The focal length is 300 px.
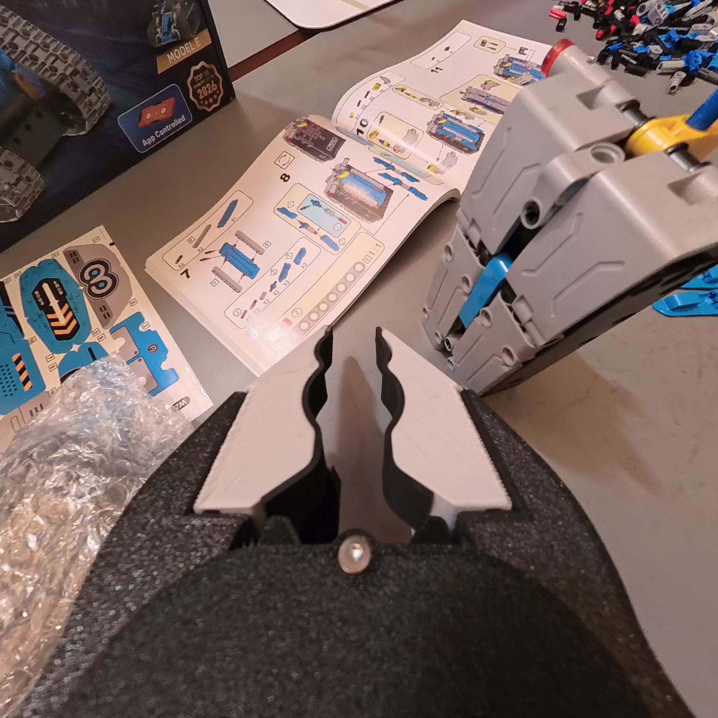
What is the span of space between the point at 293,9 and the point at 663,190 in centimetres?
42.3

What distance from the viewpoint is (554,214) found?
0.07 metres

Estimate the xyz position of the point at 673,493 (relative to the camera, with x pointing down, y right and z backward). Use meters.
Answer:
(0.063, 0.147, -0.141)

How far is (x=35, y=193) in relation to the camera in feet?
0.67

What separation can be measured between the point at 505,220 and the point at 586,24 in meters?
0.37

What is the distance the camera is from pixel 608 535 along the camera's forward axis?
136 mm

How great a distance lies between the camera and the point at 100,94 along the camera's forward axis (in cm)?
19.7

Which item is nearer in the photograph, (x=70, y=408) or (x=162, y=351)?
(x=70, y=408)

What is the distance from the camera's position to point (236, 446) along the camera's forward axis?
0.248 feet

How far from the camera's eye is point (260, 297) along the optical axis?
18.5cm

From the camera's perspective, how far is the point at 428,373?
10.3 centimetres

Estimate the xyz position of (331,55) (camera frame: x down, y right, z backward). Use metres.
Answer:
(-0.283, -0.025, -0.280)

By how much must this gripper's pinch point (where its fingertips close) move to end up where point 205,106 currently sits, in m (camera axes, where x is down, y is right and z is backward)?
(-0.194, -0.126, -0.095)

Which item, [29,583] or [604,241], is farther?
[29,583]

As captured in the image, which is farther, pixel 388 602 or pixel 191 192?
pixel 191 192

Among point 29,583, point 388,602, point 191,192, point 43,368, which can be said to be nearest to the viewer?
point 388,602

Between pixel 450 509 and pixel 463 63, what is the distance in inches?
14.02

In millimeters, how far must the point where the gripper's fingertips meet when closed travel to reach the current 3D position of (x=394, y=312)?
39

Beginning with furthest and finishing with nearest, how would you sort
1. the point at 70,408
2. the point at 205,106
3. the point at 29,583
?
the point at 205,106 → the point at 70,408 → the point at 29,583

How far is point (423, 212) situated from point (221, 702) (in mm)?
203

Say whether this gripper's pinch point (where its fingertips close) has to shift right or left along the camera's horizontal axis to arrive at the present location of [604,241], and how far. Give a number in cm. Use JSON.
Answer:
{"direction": "right", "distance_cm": 5.3}

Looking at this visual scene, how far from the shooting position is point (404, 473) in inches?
2.74

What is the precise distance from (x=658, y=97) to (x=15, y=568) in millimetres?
469

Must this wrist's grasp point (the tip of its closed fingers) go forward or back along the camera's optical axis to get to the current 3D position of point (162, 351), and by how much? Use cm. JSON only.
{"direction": "forward", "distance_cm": 2.6}

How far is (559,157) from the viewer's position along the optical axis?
0.219 feet

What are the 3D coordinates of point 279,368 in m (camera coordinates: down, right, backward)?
(0.003, -0.028, -0.104)

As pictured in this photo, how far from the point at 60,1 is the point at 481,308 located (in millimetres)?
273
